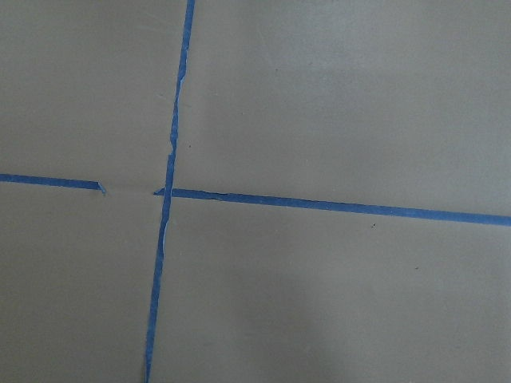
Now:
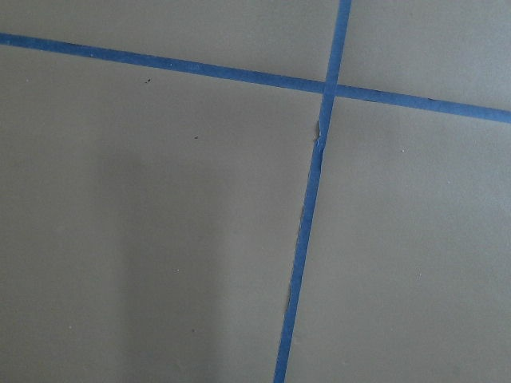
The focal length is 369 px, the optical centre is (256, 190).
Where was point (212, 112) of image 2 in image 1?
[428, 246]
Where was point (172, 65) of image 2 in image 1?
[391, 211]
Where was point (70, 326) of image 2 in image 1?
out of view
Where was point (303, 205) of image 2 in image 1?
out of view
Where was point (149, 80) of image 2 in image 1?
[373, 223]
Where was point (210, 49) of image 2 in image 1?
[421, 196]
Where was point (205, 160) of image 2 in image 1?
[426, 285]
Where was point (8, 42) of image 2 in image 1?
[259, 201]
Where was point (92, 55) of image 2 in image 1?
[326, 207]
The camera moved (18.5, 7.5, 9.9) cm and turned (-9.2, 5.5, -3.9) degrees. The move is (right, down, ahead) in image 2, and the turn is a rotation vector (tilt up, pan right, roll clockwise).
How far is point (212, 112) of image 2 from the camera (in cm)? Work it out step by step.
Match in image 1: (428, 246)
Lens distortion: small
Corrected for the turn = (428, 246) rotated by (9.2, -5.5, 3.9) degrees = (383, 195)
Shift in x = 383 - 212 = 171 px
Pixels from centre = 383 - 256 = 127 px
Depth = (focal length * move right - pixels from centre * move ahead) / shift = (369 * 18.5 - 127 * 9.9) / 171 = (6826.5 - 1257.3) / 171 = 5569.2 / 171 = 32.6 cm
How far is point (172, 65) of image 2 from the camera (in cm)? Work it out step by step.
Match in image 1: (391, 211)
Lens distortion: small
Corrected for the turn = (391, 211) rotated by (9.2, -5.5, 3.9) degrees = (353, 160)
Shift in x = 353 - 172 = 181 px
Pixels from centre = 353 - 256 = 97 px
Depth = (focal length * move right - pixels from centre * move ahead) / shift = (369 * 18.5 - 97 * 9.9) / 181 = (6826.5 - 960.3) / 181 = 5866.2 / 181 = 32.4 cm
